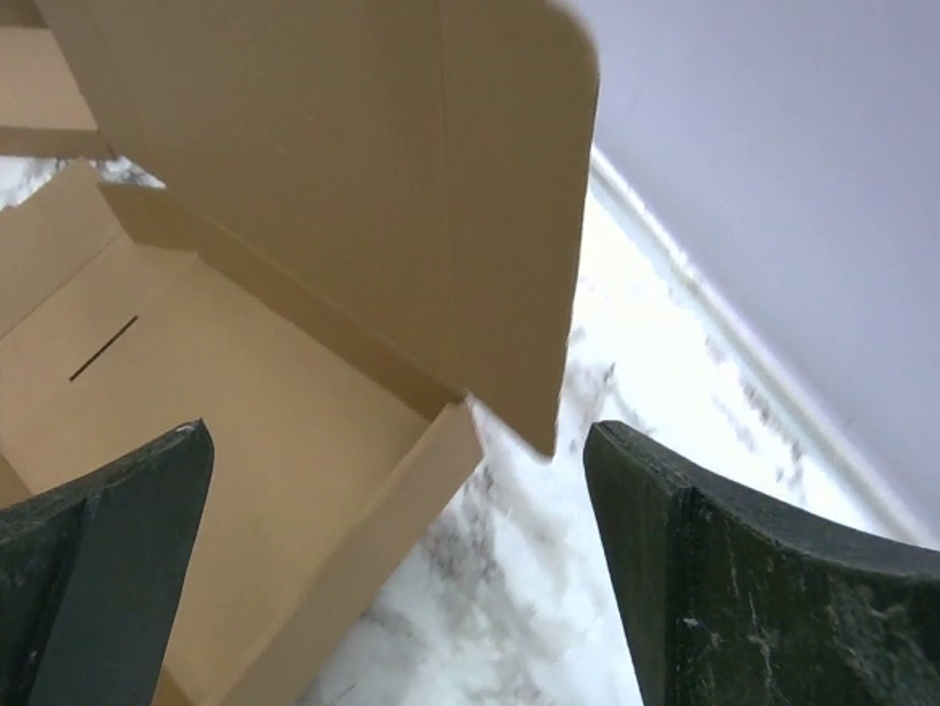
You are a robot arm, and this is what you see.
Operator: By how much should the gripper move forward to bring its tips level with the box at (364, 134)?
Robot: 9.6cm
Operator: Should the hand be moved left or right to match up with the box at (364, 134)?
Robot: Left
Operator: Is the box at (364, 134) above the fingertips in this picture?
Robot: Yes
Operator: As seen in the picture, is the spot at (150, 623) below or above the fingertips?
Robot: Below
